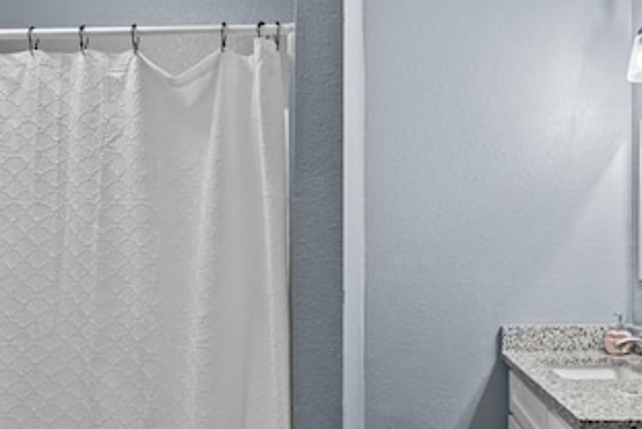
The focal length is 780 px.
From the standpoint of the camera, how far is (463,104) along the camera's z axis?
3.06m

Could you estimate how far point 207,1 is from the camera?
3.27m

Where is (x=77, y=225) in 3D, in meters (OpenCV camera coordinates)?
(-0.60, 0.03, 2.01)

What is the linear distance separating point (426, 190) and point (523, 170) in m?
0.39

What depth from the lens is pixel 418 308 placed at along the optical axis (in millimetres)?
3026

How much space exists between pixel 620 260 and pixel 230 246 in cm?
173

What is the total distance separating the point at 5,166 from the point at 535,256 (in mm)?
1909

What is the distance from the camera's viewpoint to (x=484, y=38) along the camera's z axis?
3.07 m

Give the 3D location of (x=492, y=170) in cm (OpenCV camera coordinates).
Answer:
(68, -17, 303)

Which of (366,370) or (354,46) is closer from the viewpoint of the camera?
(354,46)

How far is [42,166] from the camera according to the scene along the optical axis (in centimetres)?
204

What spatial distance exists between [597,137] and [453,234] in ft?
2.26

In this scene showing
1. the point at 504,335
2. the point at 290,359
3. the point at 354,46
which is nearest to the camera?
the point at 290,359

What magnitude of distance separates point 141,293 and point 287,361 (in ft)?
1.34

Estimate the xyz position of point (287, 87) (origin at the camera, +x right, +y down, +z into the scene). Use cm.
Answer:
(-8, -32, 202)

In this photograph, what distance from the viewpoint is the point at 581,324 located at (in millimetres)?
2972

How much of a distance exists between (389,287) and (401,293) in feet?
0.18

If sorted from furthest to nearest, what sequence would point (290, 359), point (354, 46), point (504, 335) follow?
point (504, 335), point (354, 46), point (290, 359)

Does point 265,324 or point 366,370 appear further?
point 366,370

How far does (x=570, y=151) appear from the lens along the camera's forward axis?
3014mm

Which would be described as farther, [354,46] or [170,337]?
[354,46]

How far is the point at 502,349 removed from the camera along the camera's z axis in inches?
116

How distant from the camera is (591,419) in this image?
1646mm
